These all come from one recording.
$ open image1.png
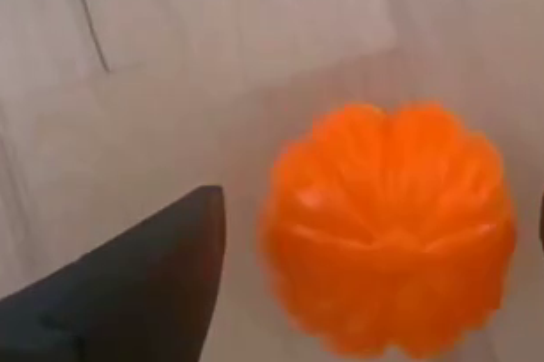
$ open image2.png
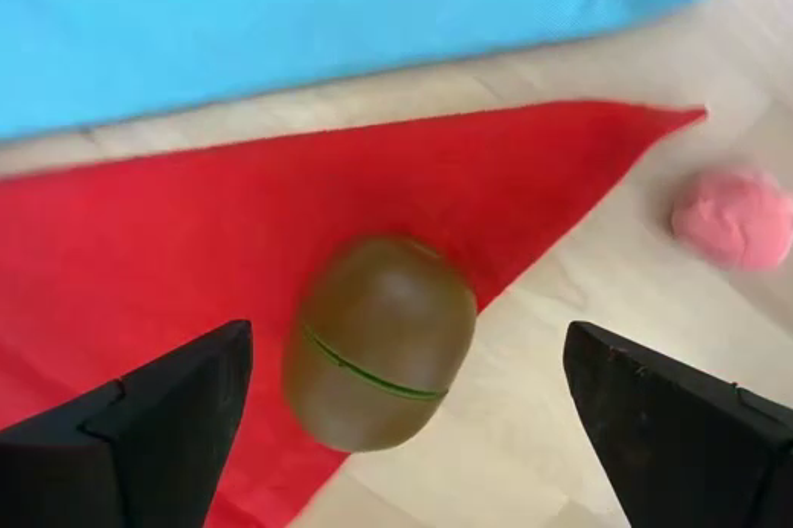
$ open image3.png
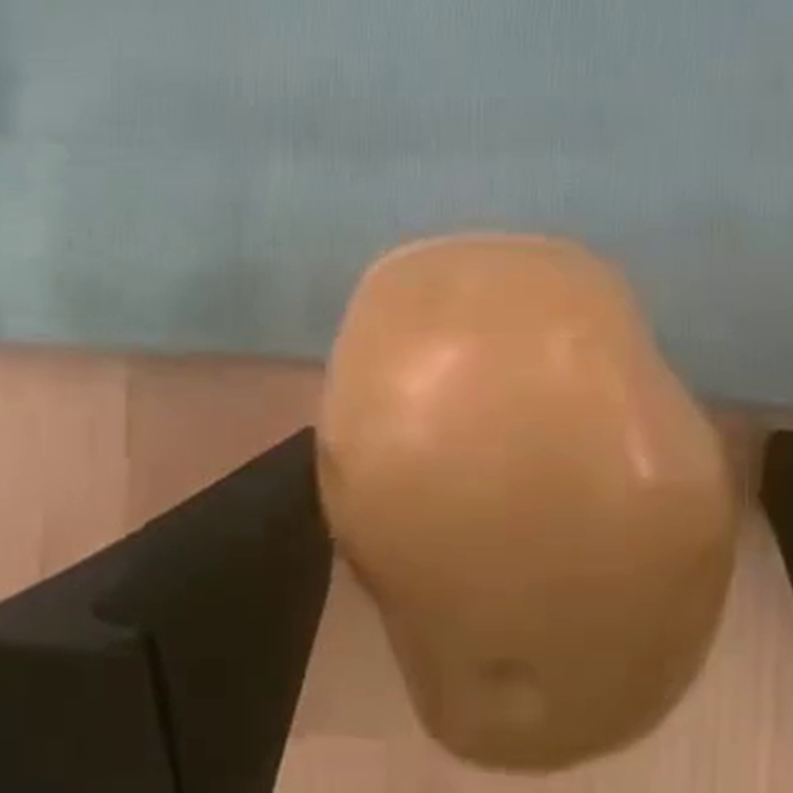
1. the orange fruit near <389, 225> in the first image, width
approx. 4.7 cm
